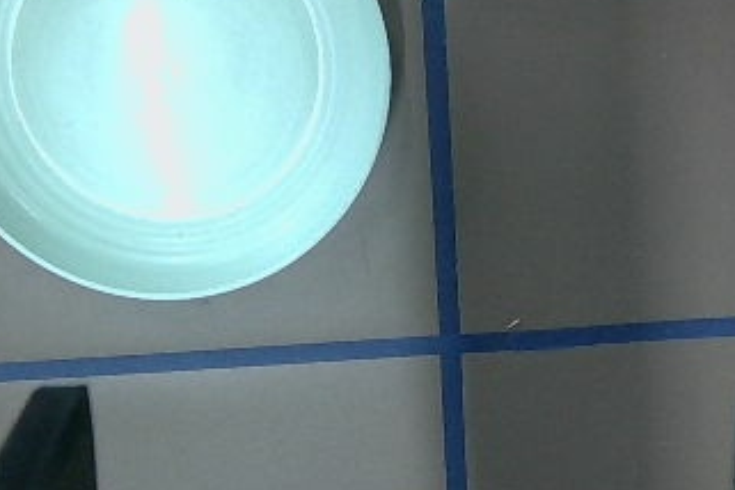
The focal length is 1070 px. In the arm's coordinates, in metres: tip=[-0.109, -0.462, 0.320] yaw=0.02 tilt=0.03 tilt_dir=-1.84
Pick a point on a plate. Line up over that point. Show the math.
Plate: pixel (159, 46)
Where the gripper would land: (385, 74)
Offset right in the image ≈ -0.098 m
Offset up in the image ≈ 0.011 m
Image right, in the arm's axes = (cos(yaw), sin(yaw)) = (cos(0.02), sin(0.02)) = (1.000, 0.020)
Image up, in the arm's axes = (-sin(yaw), cos(yaw)) = (-0.020, 1.000)
Move = offset right × image right + offset up × image up = -0.098 × (1.000, 0.020) + 0.011 × (-0.020, 1.000) = (-0.098, 0.009) m
Goal = tip + move = (-0.109, -0.462) + (-0.098, 0.009) = (-0.207, -0.453) m
Length of the move = √((-0.098)² + 0.009²) = 0.098 m
Lined up before moving (within 0.02 m)? 0.098 ≥ 0.02, so no
